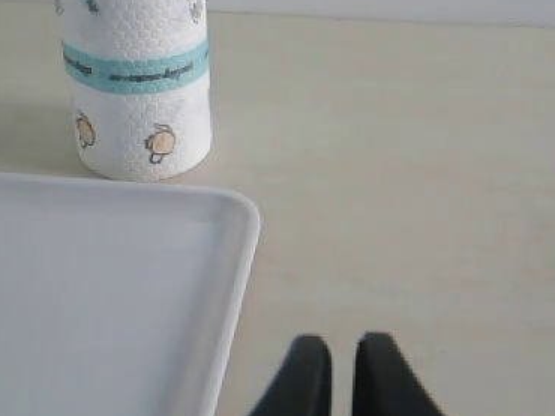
how far is the hand from the white tray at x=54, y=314 at the finger tips
Tell me briefly.

Roughly 27.5 centimetres.

